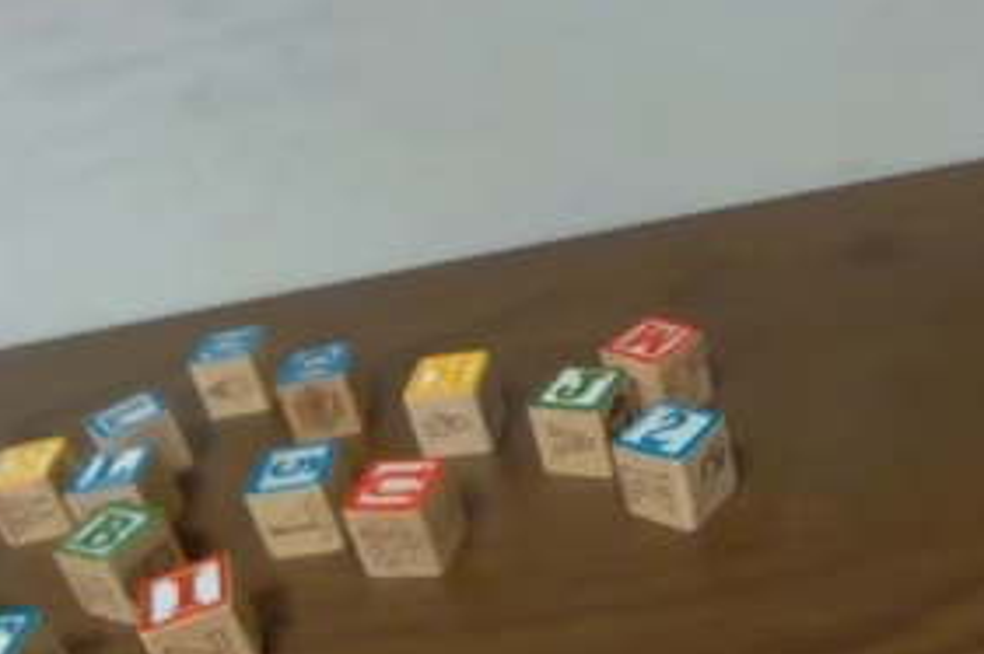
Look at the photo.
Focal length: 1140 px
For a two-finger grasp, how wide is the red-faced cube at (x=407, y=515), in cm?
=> ~4.0 cm
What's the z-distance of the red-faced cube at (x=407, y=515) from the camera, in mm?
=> ~379 mm
